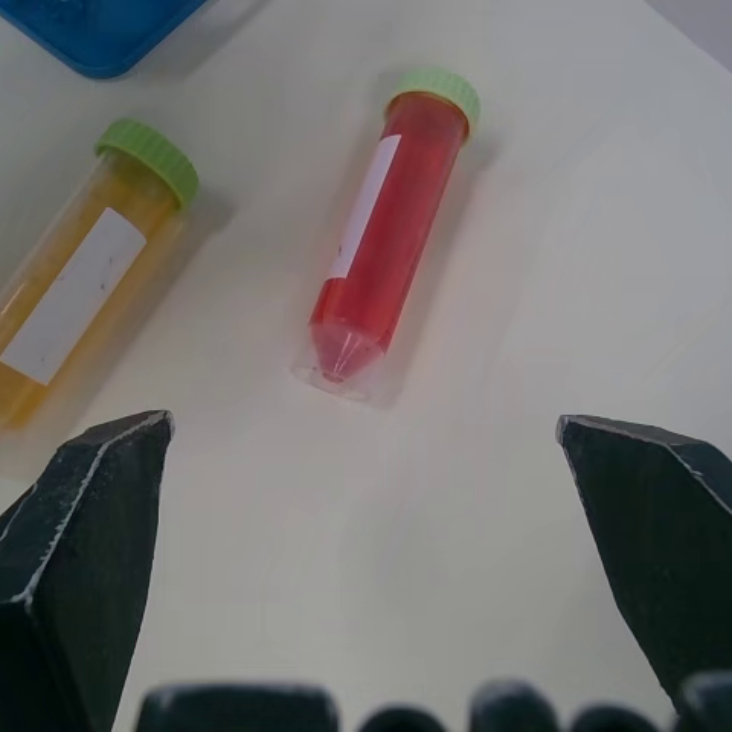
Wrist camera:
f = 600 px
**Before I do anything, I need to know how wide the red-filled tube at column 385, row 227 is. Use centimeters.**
3.0 cm

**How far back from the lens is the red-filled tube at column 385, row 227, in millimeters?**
210 mm

